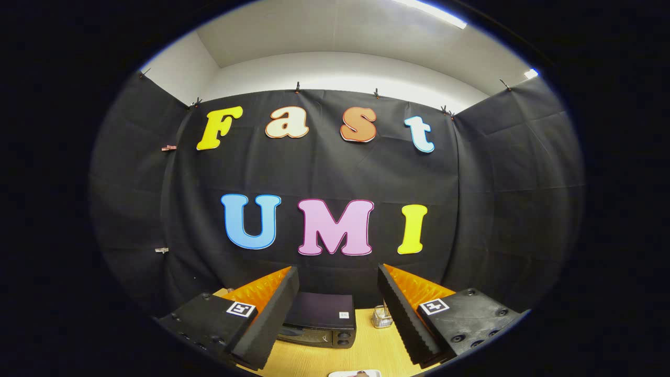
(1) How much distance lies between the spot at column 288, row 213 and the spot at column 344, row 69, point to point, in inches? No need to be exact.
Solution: 54
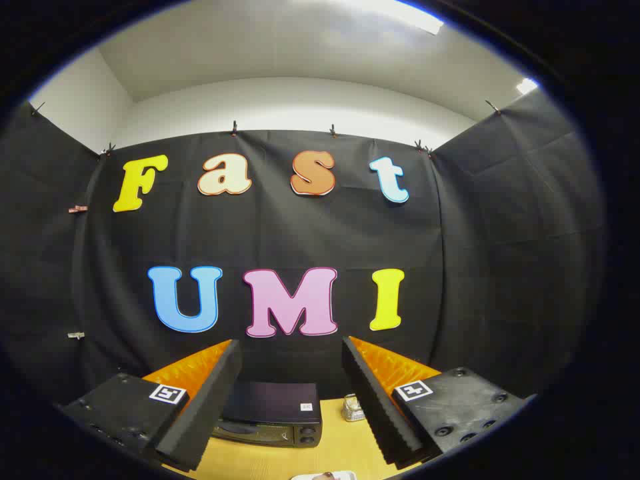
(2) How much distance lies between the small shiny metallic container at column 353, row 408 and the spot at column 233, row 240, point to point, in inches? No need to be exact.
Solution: 33
